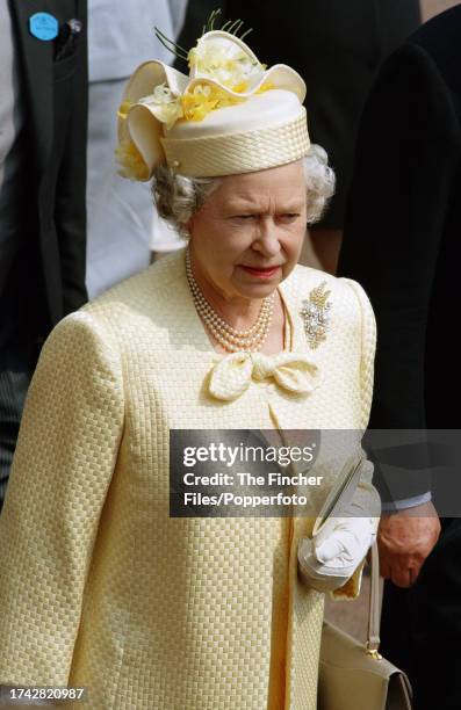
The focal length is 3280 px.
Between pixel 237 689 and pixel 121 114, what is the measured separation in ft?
3.77

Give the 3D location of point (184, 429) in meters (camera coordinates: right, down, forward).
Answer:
(-0.09, 0.14, 6.26)

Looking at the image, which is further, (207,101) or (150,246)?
(150,246)

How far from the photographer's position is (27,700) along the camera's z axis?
6246 mm

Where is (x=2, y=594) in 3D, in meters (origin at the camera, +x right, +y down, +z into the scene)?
(-0.44, 0.47, 6.37)

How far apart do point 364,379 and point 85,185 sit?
5.84ft

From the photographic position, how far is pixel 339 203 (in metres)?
10.6

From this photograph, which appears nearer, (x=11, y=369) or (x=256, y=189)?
(x=256, y=189)

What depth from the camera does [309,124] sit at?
34.0 feet

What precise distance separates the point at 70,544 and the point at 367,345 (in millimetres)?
969

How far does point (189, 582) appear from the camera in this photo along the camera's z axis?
629 centimetres

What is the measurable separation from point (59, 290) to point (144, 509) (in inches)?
79.8

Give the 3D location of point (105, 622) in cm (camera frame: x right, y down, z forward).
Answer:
(-24, 52, 640)

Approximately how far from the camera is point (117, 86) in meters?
9.30

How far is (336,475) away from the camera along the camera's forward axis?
6617 mm

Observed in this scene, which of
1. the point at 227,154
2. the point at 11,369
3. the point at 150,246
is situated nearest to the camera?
the point at 227,154

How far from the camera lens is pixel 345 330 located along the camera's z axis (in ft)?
22.4

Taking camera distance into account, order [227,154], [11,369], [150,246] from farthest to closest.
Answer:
[150,246] > [11,369] > [227,154]

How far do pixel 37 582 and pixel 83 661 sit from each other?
10.2 inches

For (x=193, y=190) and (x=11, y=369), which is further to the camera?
(x=11, y=369)

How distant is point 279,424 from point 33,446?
1.61 feet

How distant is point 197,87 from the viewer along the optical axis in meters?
6.18

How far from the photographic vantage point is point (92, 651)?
6.43 metres
